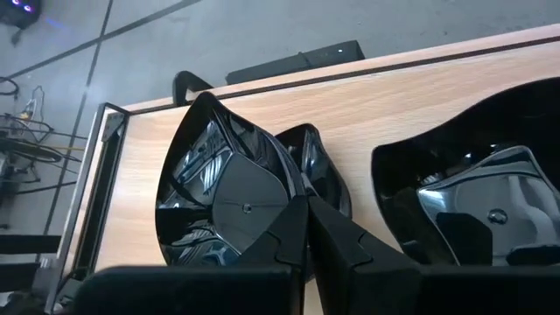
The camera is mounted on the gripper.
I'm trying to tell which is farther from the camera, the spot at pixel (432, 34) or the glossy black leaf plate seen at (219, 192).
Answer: the spot at pixel (432, 34)
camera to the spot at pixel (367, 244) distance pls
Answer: approx. 67 mm
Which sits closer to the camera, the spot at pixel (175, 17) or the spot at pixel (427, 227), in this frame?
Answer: the spot at pixel (427, 227)
